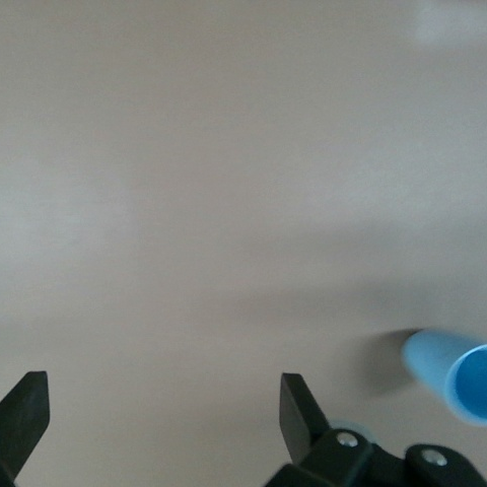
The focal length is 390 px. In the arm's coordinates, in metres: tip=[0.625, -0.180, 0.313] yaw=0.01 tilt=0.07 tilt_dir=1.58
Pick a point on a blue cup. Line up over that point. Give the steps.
Blue cup: at (477, 379)
Going straight down, the gripper lands at: (181, 295)
Offset right in the picture ≈ 0.327 m
Offset up in the picture ≈ -0.096 m
Picture right, in the arm's axes = (cos(yaw), sin(yaw)) = (cos(0.01), sin(0.01)) = (1.000, 0.010)
Picture up, in the arm's axes = (-sin(yaw), cos(yaw)) = (-0.010, 1.000)
Move = offset right × picture right + offset up × picture up = 0.327 × (1.000, 0.010) + (-0.096) × (-0.010, 1.000) = (0.328, -0.093) m
Goal = tip + move = (0.625, -0.180) + (0.328, -0.093) = (0.953, -0.273) m
Distance to move = √(0.328² + (-0.093)²) = 0.341 m
Already lined up (within 0.02 m)? 0.341 ≥ 0.02, so no
